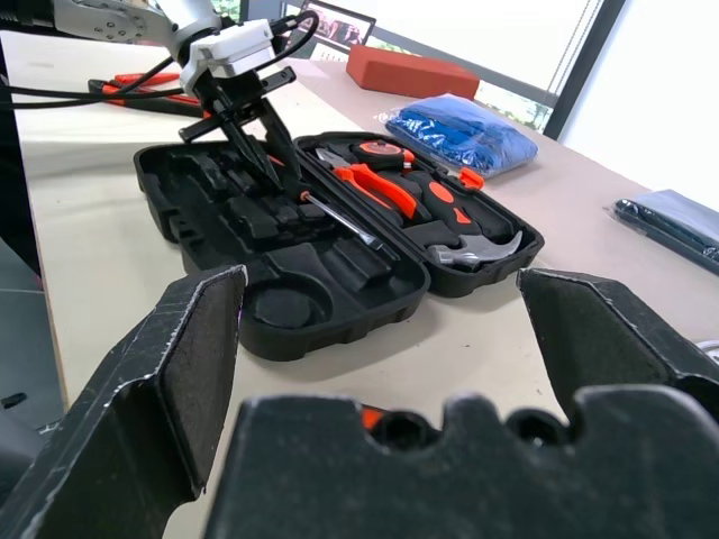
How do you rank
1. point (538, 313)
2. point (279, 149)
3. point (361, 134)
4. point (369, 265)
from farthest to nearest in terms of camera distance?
point (361, 134)
point (279, 149)
point (369, 265)
point (538, 313)

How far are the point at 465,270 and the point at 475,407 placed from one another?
0.301m

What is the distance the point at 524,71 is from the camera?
35.43 inches

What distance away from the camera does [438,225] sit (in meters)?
0.371

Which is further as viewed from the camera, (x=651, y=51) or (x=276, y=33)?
(x=651, y=51)

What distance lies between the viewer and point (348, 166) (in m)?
0.423

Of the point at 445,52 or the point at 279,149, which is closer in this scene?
the point at 279,149

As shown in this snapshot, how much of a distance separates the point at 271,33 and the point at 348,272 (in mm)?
177

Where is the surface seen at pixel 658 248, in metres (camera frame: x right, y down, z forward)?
(0.342, -0.020, 0.495)

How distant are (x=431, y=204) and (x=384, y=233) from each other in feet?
0.268

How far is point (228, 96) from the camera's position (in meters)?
0.352

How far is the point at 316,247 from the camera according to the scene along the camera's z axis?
0.327m

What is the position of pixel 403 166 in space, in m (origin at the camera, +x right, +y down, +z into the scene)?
(0.050, -0.103, 0.456)

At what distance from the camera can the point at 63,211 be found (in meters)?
0.316

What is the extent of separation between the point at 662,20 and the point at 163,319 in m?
0.971

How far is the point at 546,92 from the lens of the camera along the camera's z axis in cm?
88.2

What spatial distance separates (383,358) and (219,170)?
0.217 m

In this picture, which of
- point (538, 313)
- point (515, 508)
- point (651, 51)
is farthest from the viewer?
point (651, 51)

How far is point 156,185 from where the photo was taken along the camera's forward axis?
0.331m

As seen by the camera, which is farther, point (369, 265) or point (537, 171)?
point (537, 171)

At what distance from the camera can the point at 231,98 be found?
0.353 metres

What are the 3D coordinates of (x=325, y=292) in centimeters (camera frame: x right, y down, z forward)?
(-1.8, 1.6, 27.4)

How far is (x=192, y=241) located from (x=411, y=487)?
266mm
